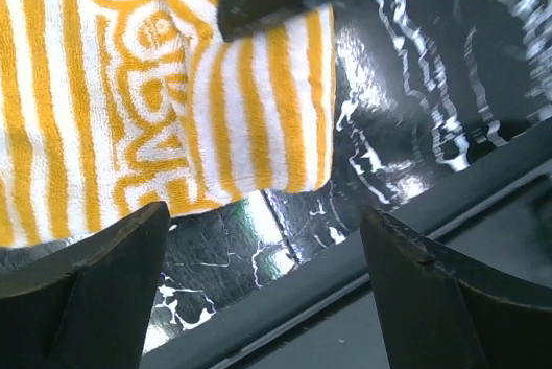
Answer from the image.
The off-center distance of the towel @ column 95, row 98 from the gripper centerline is 8.8 cm left.
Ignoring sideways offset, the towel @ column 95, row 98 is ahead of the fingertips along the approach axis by 7.9 cm.
